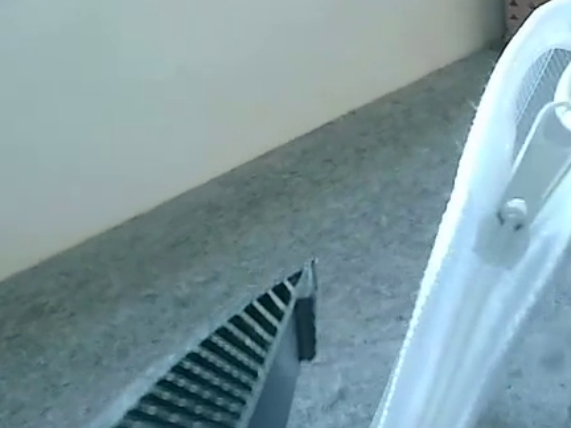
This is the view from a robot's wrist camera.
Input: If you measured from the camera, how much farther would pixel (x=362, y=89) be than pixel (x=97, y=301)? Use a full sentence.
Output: Pixel (x=362, y=89) is farther from the camera than pixel (x=97, y=301) by 137 millimetres.
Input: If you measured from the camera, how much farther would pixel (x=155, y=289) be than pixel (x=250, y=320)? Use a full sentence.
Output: Pixel (x=155, y=289) is farther from the camera than pixel (x=250, y=320) by 298 millimetres.
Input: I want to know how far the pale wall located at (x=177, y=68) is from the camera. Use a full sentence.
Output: The depth of the pale wall located at (x=177, y=68) is 463 millimetres.
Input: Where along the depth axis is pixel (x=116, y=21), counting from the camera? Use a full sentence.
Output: The distance between the lens and pixel (x=116, y=21) is 430 millimetres.
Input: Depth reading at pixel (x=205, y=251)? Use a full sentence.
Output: From the viewpoint of this photo, pixel (x=205, y=251) is 432 millimetres away.
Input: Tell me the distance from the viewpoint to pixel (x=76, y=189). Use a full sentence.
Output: From where the picture was taken, pixel (x=76, y=189) is about 462 millimetres away.
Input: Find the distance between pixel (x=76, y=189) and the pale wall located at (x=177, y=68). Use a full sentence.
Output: The estimated distance from the pale wall located at (x=177, y=68) to pixel (x=76, y=189) is 119 millimetres.
